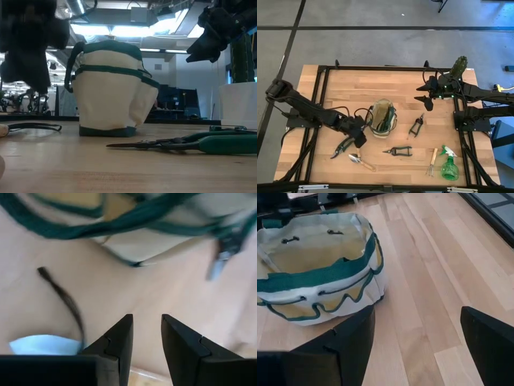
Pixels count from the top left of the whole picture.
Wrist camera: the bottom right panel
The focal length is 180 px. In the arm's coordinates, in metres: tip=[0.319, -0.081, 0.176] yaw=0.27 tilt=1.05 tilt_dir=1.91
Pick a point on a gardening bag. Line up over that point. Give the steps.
Gardening bag: pixel (307, 272)
Going straight down, the gripper lands at: (426, 382)
Error right in the image ≈ -0.139 m
Error up in the image ≈ 0.104 m
Image right, in the arm's axes = (cos(yaw), sin(yaw)) = (cos(0.27), sin(0.27)) = (0.964, 0.267)
Image up, in the arm's axes = (-sin(yaw), cos(yaw)) = (-0.267, 0.964)
Move = error right · image right + error up · image up = -0.139 · (0.964, 0.267) + 0.104 · (-0.267, 0.964) = (-0.162, 0.063) m
Goal = tip + move = (0.319, -0.081) + (-0.162, 0.063) = (0.157, -0.018) m
Distance to move = √((-0.162)² + 0.063²) = 0.174 m
Lined up before moving (within 0.02 m)? 0.174 ≥ 0.02, so no
